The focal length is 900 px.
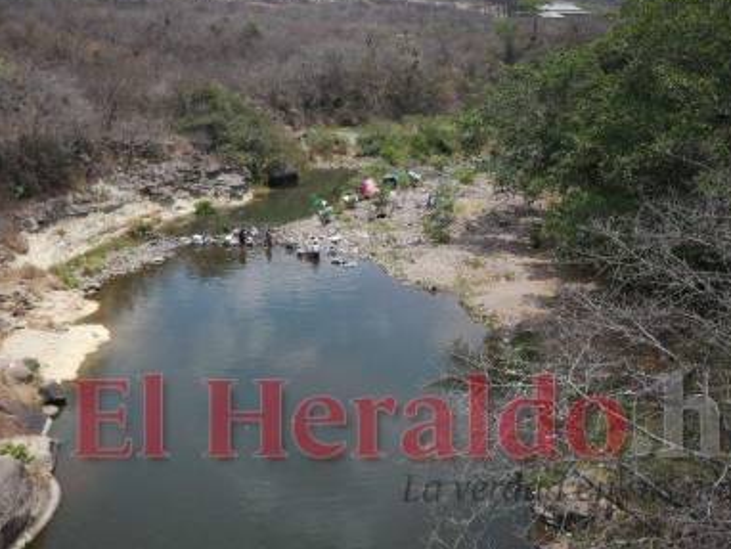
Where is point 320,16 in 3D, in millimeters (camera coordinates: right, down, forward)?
(-3366, -18933, 66869)

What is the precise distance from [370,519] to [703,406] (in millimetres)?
6434

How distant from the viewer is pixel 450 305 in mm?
24169

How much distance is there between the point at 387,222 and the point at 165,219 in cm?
811

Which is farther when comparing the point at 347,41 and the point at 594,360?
the point at 347,41

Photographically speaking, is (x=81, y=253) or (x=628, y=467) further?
(x=81, y=253)

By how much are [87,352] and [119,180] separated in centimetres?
1470

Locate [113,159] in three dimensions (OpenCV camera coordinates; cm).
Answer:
(-977, -446, 3452)

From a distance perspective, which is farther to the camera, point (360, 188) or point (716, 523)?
point (360, 188)

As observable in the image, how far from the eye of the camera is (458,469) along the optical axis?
1468 cm

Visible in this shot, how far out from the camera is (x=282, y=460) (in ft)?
52.2

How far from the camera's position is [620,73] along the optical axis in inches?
856

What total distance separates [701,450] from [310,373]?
1079cm

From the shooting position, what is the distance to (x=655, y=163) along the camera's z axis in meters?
19.2

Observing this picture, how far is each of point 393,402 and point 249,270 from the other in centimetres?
1032

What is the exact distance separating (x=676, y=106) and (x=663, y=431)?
10.5m

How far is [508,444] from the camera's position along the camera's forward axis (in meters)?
11.9

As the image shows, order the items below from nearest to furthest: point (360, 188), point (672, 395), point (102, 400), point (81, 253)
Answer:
point (672, 395) < point (102, 400) < point (81, 253) < point (360, 188)

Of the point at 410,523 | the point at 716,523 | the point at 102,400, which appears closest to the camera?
the point at 716,523

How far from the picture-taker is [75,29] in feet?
154

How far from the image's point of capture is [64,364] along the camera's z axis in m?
19.4

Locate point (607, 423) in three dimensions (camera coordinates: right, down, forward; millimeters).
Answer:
(2592, 1611, 9882)

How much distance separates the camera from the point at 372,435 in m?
16.9
